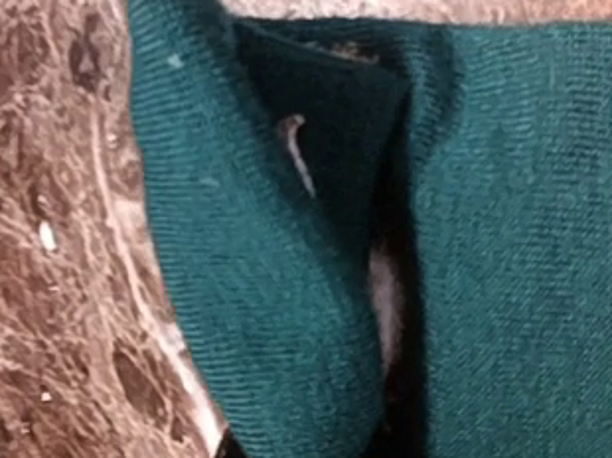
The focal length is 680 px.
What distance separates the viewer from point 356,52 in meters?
0.073

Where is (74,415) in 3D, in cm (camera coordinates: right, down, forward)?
(-4.5, 3.7, 12.4)

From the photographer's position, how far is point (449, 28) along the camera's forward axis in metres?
0.069

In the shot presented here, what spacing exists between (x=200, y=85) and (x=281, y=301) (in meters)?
0.022

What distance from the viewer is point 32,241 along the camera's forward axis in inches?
4.74

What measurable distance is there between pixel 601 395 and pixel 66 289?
92 mm

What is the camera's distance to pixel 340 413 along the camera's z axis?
0.067 metres

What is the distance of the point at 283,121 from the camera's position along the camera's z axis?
0.228 ft

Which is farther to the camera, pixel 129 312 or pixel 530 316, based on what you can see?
pixel 129 312

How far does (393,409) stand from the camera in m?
0.077

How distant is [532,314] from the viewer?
6.5 centimetres

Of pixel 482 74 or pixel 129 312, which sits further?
pixel 129 312

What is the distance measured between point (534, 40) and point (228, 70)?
0.099 ft

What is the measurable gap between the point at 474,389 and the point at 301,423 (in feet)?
0.063

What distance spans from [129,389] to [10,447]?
48 mm

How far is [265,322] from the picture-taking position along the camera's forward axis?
6.5 cm

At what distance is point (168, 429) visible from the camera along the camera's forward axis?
0.365 ft

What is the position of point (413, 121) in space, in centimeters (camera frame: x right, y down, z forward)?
(1.1, -1.1, 7.0)

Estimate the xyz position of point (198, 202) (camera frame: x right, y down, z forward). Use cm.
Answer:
(-1.0, -0.3, 6.4)

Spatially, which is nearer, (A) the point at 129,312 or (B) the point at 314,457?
(B) the point at 314,457
